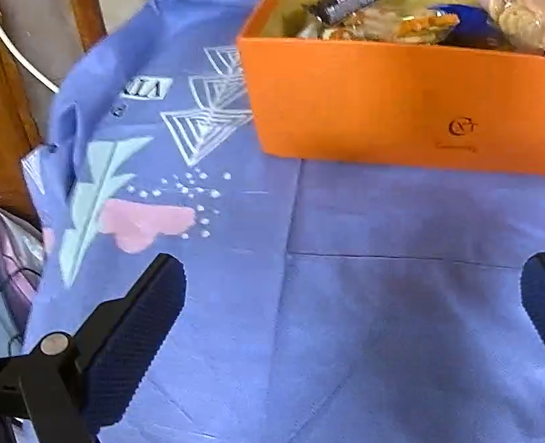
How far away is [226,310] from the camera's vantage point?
0.27 m

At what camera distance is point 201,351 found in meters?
0.26

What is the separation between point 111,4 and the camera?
0.53 meters

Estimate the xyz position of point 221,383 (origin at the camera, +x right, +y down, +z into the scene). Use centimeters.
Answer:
(-3.5, 10.3, 24.4)

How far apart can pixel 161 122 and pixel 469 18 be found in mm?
305

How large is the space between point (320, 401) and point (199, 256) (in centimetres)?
13.5

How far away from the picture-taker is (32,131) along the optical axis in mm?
516

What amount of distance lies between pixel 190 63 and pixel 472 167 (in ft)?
1.11

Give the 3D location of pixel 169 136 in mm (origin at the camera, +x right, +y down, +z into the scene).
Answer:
(-101, -79, 384)

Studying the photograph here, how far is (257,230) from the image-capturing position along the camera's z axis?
30.5 centimetres

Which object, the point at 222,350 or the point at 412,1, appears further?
the point at 412,1

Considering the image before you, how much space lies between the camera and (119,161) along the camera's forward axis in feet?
1.23

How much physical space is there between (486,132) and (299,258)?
6.38 inches

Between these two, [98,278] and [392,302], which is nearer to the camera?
[392,302]

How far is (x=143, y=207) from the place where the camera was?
0.34 m

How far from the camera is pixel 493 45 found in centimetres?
26.4

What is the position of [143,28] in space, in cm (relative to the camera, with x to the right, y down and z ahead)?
(-17.5, -23.5, 46.4)

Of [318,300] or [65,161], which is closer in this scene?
[318,300]

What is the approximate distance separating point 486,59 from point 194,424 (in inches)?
11.40

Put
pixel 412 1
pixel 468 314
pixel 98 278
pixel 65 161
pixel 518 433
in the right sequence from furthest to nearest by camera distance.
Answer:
pixel 65 161 → pixel 412 1 → pixel 98 278 → pixel 468 314 → pixel 518 433

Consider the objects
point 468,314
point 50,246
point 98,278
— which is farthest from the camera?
point 50,246

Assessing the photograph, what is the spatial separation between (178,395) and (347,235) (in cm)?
16.3

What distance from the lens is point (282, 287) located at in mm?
276
